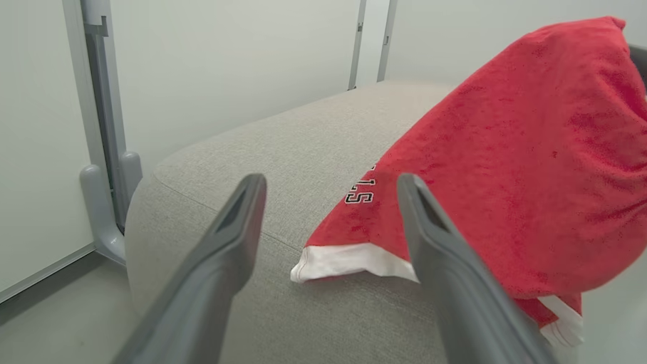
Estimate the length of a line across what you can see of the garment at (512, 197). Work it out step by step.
Actual size ≈ 14.3 cm
Edge pixels: (421, 119), (608, 279)
Size in the image = sqrt((608 - 421)^2 + (279 - 119)^2) = 246 px
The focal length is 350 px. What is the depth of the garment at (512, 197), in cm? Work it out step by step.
Depth = focal length * actual size / size in the image = 350 * 14.3 / 246 = 20.3 cm
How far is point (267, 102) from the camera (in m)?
1.06
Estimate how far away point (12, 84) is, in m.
0.49
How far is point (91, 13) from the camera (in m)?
0.56
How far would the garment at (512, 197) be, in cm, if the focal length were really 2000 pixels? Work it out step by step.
Depth = focal length * actual size / size in the image = 2000 * 14.3 / 246 = 116.3 cm
